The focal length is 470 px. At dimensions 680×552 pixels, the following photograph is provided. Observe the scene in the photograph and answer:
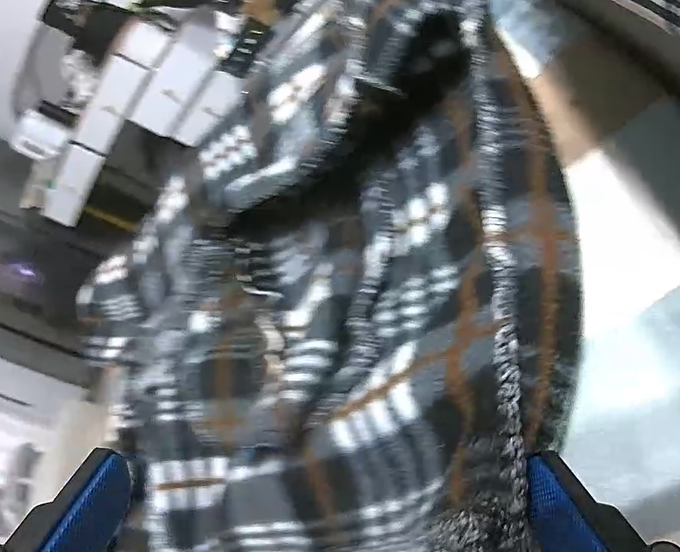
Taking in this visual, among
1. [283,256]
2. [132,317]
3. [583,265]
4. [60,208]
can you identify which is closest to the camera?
[583,265]

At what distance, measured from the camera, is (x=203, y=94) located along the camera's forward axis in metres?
1.394

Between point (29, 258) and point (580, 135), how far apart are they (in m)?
2.153

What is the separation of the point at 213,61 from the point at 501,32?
1328 mm

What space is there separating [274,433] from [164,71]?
1.454 metres

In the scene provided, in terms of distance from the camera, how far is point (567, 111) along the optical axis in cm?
16.2

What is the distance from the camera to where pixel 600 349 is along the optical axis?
0.390 feet

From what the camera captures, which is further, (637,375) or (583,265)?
(583,265)

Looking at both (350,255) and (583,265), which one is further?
(350,255)

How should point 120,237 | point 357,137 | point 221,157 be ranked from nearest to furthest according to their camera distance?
point 357,137 → point 221,157 → point 120,237

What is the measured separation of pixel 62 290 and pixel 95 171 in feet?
2.339

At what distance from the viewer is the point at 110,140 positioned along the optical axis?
1446 mm

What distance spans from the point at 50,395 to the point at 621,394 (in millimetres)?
3172

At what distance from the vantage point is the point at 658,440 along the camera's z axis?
0.094m

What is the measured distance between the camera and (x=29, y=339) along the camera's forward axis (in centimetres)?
224.0

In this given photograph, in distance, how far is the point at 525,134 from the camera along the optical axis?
5.85 inches

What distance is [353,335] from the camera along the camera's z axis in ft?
0.573

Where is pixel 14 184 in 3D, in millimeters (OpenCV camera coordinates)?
(-1421, -438, 1680)

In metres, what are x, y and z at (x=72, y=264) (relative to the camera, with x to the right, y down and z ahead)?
(-1.160, -0.069, 1.814)

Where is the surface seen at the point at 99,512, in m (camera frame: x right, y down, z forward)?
(-0.051, 0.049, 0.081)

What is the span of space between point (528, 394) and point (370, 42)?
0.502 ft

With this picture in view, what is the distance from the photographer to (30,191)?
5.254ft

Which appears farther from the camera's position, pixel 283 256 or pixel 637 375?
pixel 283 256
